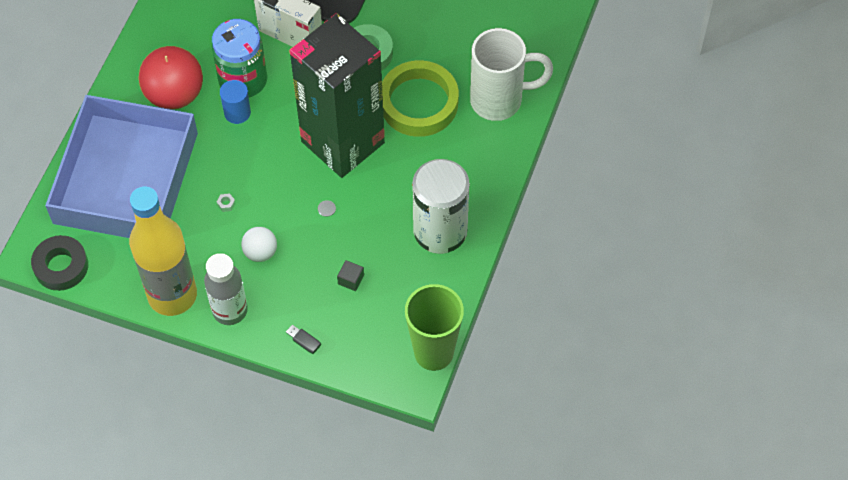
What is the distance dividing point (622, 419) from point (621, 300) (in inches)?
8.76

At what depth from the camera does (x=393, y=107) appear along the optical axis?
7.023 feet

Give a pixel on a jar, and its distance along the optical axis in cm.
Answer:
(239, 55), 209.2 cm

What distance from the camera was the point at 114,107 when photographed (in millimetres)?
2132

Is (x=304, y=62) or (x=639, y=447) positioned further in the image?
(x=639, y=447)

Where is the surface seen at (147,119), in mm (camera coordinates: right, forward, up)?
(-348, 2141, 152)

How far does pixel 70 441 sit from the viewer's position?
2.835 meters

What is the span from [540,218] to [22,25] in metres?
1.060

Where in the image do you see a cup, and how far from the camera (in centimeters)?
[434,318], 197.9 centimeters

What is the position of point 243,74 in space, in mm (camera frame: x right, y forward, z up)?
(-225, 2122, 207)

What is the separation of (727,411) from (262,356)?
111.3 centimetres

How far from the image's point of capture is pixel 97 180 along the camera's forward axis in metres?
2.116

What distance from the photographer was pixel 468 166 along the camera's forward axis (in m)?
2.127

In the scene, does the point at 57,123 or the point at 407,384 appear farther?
the point at 57,123

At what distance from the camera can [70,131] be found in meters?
2.153

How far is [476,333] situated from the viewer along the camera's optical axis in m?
2.927

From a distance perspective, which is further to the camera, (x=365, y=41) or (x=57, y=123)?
(x=57, y=123)

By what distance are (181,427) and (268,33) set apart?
34.70 inches

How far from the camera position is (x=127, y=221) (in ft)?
6.695
